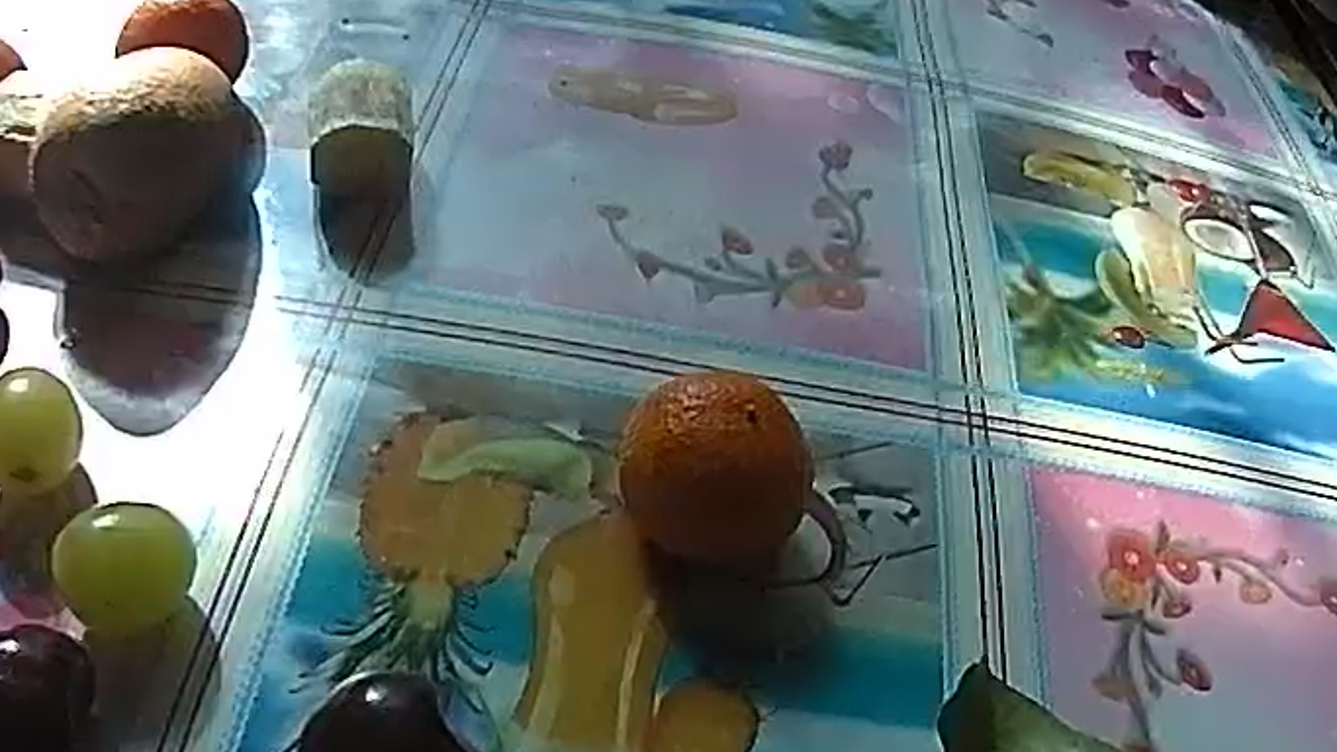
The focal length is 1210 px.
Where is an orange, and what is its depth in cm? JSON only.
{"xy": [707, 461], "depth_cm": 21.4}
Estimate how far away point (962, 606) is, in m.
0.233
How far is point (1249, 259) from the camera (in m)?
0.324
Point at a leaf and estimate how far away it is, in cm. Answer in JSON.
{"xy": [1001, 735], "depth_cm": 21.4}
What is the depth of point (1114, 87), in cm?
37.9
